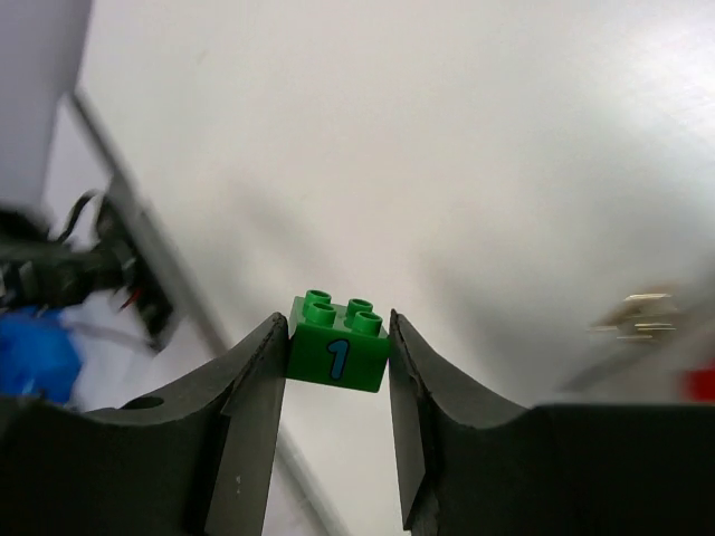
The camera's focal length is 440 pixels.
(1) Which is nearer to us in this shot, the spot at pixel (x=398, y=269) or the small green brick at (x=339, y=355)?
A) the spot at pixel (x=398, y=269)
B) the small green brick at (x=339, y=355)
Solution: B) the small green brick at (x=339, y=355)
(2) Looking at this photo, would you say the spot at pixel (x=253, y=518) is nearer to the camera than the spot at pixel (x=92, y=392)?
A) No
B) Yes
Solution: B) Yes
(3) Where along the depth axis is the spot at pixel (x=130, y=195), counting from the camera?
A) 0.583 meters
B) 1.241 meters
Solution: A) 0.583 meters
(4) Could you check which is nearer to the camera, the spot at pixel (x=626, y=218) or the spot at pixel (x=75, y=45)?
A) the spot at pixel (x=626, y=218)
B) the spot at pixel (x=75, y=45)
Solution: A) the spot at pixel (x=626, y=218)
